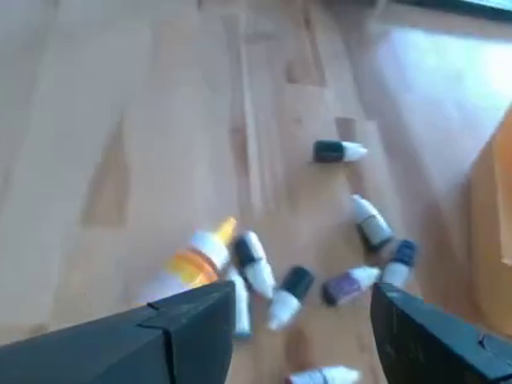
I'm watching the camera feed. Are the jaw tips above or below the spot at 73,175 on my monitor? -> The jaw tips appear below the spot at 73,175 in the picture.
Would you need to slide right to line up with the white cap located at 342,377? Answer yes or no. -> yes
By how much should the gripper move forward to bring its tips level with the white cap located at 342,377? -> Still 11.5 centimeters.
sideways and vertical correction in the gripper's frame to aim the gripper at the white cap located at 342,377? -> You'd move 3.6 centimeters right and 12.4 centimeters down.
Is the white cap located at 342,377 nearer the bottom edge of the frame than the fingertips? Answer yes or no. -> Yes.
